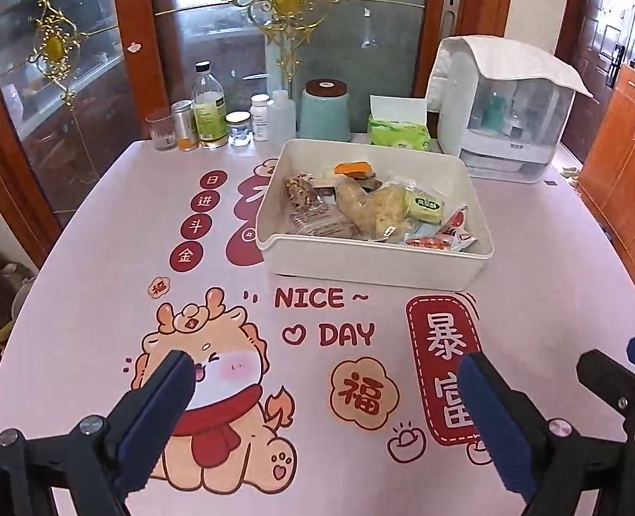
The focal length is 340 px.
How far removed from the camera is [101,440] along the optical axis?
6.2 cm

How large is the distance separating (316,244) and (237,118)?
0.440m

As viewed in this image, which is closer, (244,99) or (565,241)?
(565,241)

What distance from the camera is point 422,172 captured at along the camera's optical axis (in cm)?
57.9

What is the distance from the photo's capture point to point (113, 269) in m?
0.482

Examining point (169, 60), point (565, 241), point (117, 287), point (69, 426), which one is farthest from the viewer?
point (169, 60)

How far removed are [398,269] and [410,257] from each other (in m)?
0.030

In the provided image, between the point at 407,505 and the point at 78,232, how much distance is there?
0.691 meters

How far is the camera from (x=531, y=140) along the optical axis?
56.5 centimetres

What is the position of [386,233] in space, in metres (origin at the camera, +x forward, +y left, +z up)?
(0.471, -0.098, 0.035)

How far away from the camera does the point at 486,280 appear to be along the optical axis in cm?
47.6

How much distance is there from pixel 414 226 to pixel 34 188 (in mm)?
1264

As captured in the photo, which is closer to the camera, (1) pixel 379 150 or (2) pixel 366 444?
(2) pixel 366 444

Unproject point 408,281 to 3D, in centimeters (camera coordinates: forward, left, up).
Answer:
(45.2, -12.5, -3.2)

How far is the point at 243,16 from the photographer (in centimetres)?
58.3

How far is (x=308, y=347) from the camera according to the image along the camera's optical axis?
406mm

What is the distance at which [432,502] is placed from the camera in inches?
10.81
